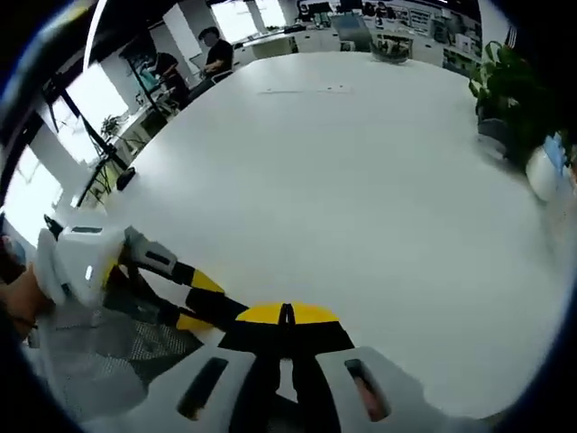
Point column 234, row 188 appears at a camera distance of 12.0 inches.
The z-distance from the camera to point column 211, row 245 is 10.1 inches.
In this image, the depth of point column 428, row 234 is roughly 7.2 inches.
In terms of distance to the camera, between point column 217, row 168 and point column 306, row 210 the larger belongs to point column 217, row 168.
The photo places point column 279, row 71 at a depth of 24.4 inches.
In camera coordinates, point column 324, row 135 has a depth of 12.5 inches.
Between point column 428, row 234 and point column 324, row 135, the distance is 9.4 inches.
